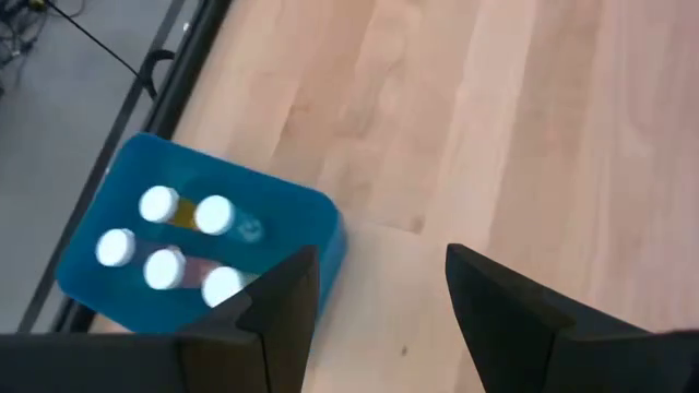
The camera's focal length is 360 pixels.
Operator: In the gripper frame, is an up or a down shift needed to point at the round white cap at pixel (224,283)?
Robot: down
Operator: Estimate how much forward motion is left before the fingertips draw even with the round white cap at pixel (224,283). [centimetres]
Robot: 9.1 centimetres
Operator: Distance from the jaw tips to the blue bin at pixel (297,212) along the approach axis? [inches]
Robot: 6.8 inches
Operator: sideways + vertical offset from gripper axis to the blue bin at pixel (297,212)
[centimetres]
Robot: left by 5.6 centimetres / down by 5.4 centimetres
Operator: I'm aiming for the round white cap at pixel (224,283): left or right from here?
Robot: left
